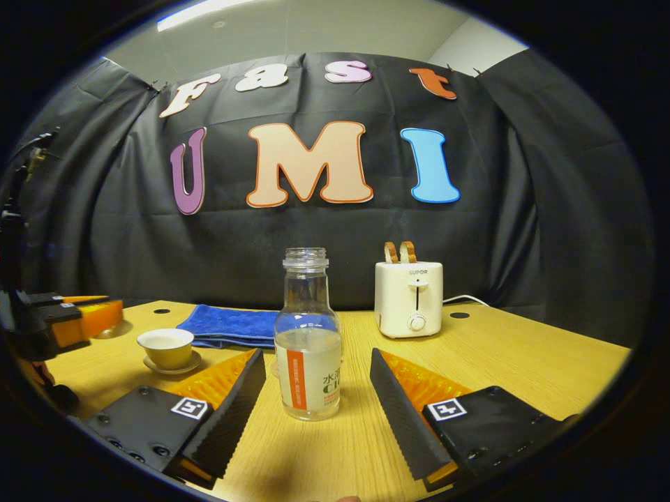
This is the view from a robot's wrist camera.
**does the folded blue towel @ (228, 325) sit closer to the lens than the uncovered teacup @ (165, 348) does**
Nope.

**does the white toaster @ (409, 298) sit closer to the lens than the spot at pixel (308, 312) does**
Nope.

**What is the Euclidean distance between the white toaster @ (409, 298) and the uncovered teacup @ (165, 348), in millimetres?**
402 millimetres.

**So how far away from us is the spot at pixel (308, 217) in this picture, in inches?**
23.7 inches.

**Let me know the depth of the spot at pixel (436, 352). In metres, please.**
0.316 metres.

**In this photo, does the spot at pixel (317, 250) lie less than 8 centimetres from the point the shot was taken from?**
Nope.

